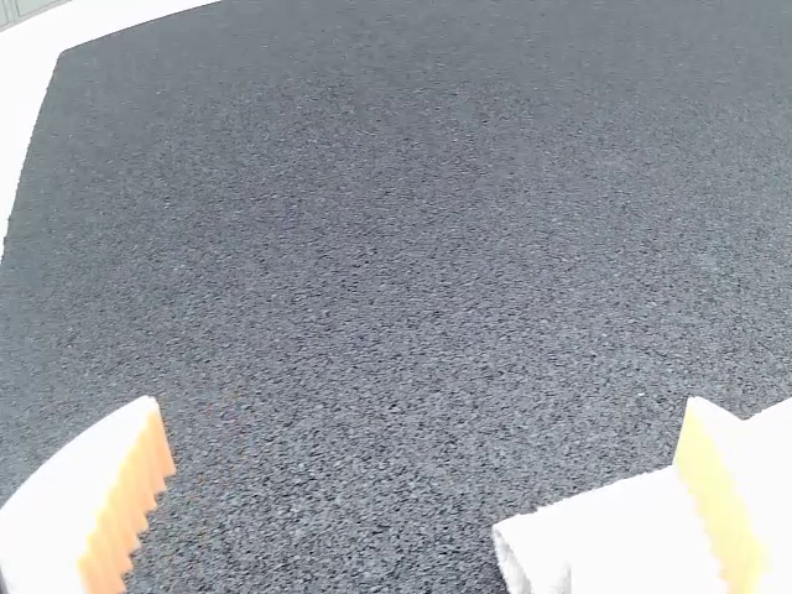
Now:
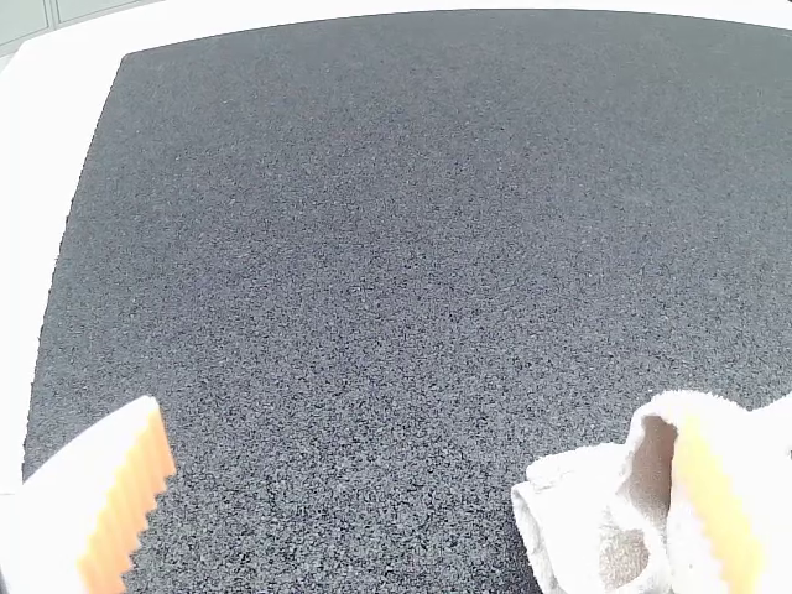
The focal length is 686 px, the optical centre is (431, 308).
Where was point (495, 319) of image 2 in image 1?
[459, 321]
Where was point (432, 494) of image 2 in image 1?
[400, 535]
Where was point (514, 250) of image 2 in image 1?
[475, 236]
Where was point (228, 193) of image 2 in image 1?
[161, 196]
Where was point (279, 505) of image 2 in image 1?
[232, 561]
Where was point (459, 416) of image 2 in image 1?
[425, 441]
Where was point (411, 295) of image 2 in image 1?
[362, 299]
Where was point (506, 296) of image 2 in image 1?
[470, 292]
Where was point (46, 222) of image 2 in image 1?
out of view
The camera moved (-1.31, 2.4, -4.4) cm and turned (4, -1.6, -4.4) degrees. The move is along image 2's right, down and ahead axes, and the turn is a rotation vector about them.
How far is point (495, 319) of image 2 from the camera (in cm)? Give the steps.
Same point in image 1: (459, 321)
Lens distortion: small
With the camera's turn undone = (459, 321) rotated by (-4, 1.6, 4.4) degrees = (475, 372)
Disparity in y = 372 − 319 = 53 px
Pixels from centre = 372 − 308 = 64 px
Depth = (focal length × move down − pixels from centre × move ahead) / disparity = (686 × 2.4 − 64 × (-4.4)) / 53 = (1646.4 − (-281.6)) / 53 = 1928 / 53 = 36.4 cm
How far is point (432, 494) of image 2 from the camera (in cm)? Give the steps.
Same point in image 1: (400, 535)
Lens distortion: too large to triangulate
Estimated depth ≈ 28.7 cm
